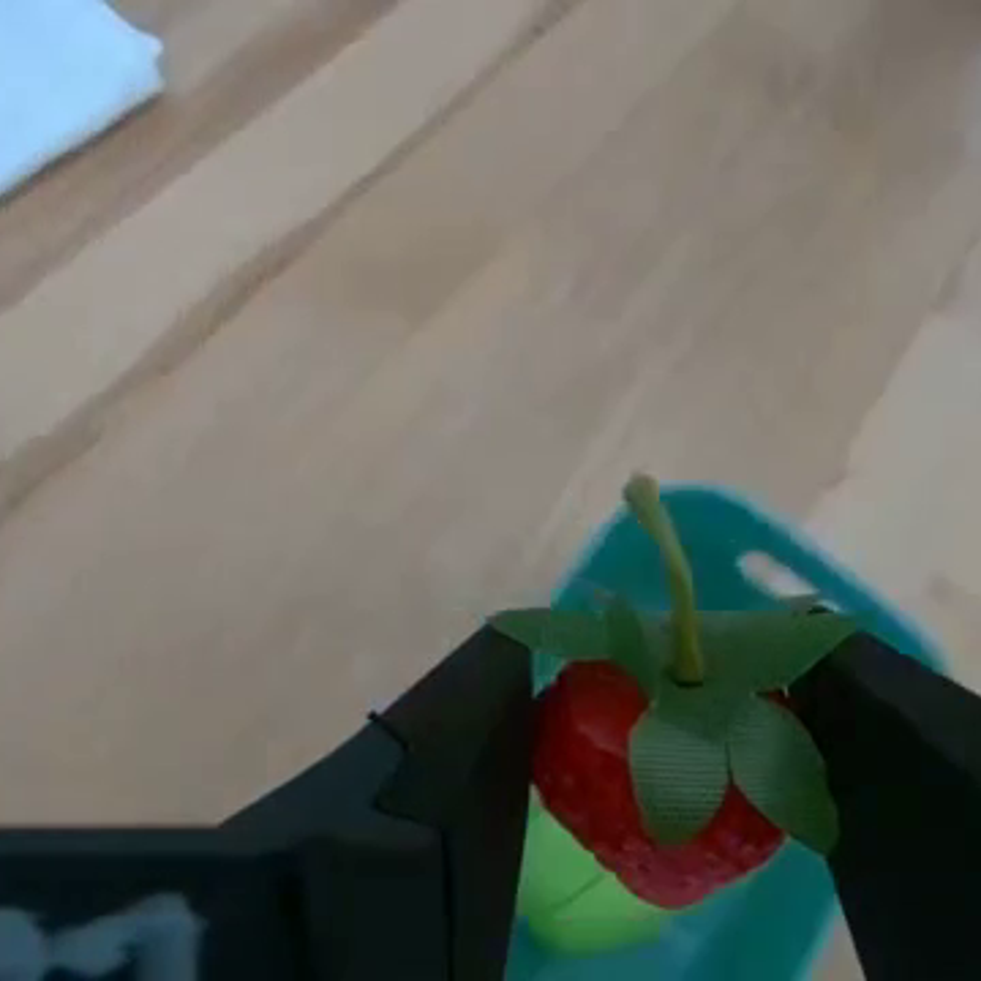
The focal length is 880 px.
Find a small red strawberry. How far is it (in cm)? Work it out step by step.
Position in the image: (677, 758)
Edge pixels: (596, 614), (829, 847)
Apparent size = sqrt((829 - 596)^2 + (847 - 614)^2) = 330 px
Real size: about 3.4 cm
Depth = focal length * real size / apparent size = 880 * 3.4 / 330 = 9.1 cm
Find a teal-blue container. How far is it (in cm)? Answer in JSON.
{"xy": [750, 936], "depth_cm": 23.2}
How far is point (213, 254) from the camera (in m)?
0.281
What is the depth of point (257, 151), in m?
0.298
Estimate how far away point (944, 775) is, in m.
0.067
